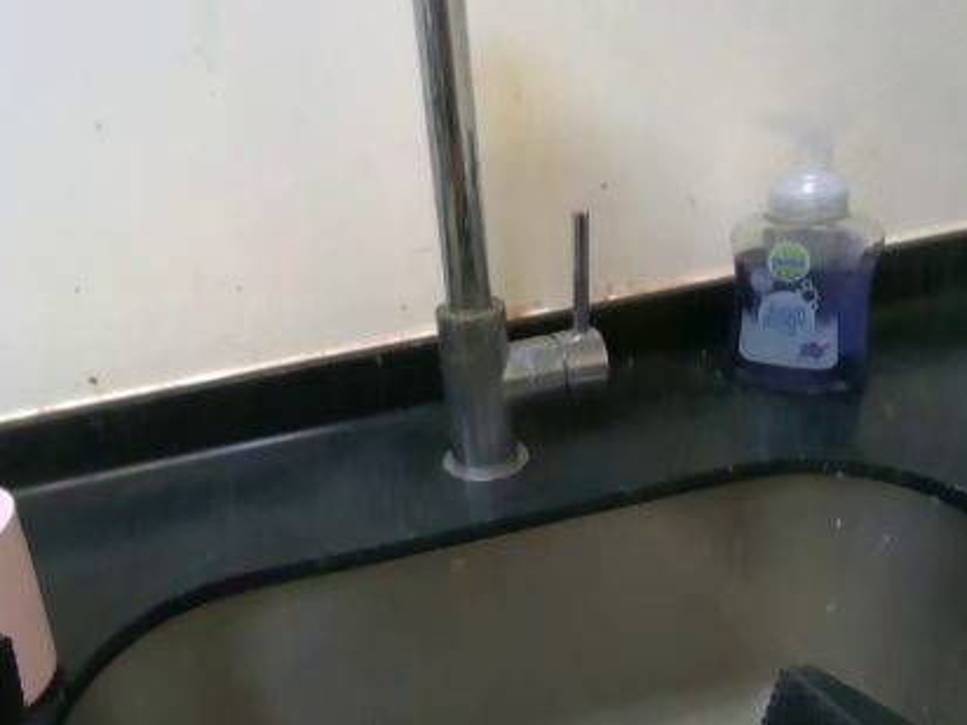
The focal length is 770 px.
Question: Suppose a bug flipped the camera feed horizontally. Would the tap located at <451, 228> then show up to the right or left of the blue soap bottle located at <799, 280>?
Answer: Right

Question: If the blue soap bottle located at <799, 280> should be pushed toward the tap located at <451, 228>, do the fingers go on its right or left side in the camera image?
Answer: Right

